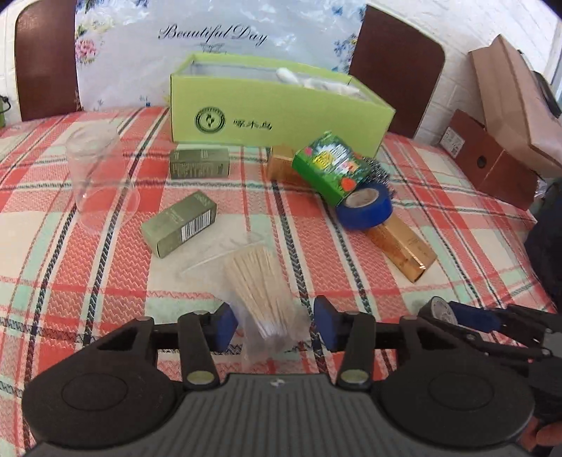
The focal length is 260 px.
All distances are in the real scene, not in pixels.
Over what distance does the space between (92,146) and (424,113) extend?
23.73 inches

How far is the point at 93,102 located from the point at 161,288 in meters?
0.408

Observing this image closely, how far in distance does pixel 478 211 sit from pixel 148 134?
0.539m

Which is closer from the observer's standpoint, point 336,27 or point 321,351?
point 321,351

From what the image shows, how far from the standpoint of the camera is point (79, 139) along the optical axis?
0.476ft

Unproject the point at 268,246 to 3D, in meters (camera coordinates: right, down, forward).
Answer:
(-0.007, 0.007, 0.214)

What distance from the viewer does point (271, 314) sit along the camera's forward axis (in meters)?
0.148

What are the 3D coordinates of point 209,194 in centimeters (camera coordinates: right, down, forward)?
(-6.4, -4.2, 24.2)

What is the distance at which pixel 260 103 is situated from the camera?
268 millimetres

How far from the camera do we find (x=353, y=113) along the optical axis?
0.948ft

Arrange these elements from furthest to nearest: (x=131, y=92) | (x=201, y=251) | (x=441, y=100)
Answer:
1. (x=441, y=100)
2. (x=131, y=92)
3. (x=201, y=251)

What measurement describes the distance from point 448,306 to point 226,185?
239 mm

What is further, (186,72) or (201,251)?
(186,72)

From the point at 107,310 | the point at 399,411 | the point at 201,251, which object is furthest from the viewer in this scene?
the point at 201,251

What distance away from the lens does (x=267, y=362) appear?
147mm

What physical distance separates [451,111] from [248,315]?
2.192ft

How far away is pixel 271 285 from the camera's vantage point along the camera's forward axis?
161 millimetres

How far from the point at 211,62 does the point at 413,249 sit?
1.284 feet

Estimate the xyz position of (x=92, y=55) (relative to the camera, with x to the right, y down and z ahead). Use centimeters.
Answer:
(-30.5, -30.3, 26.8)

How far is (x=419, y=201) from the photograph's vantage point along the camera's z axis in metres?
0.327

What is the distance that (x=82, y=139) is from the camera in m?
0.146

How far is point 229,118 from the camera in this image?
10.97 inches
